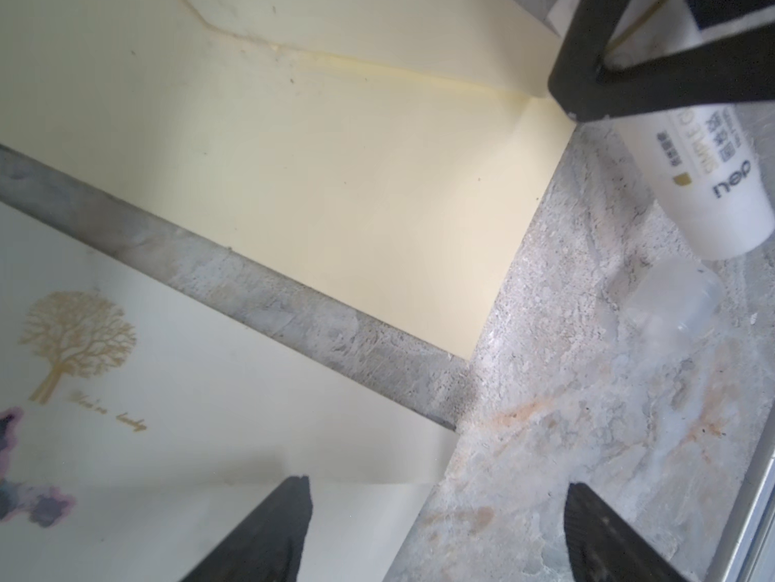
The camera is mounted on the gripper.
A vertical partition drawn in the image halfway between the cream envelope @ (x=337, y=181) and the glue stick @ (x=710, y=181) splits the picture in two. Which part holds the glue stick @ (x=710, y=181): right or left?
right
If the cream envelope @ (x=337, y=181) were turned to face toward the white letter @ (x=123, y=394), which way would it face in the image, right or left?
left
If you spun the picture half a turn, which of the cream envelope @ (x=337, y=181) or the white letter @ (x=123, y=394) would sit higher in the frame?
the white letter
If a text caption were centered exactly between the white letter @ (x=123, y=394) and the glue stick @ (x=710, y=181), on which side of the caption would the glue stick @ (x=710, y=181) be: right or left?
right
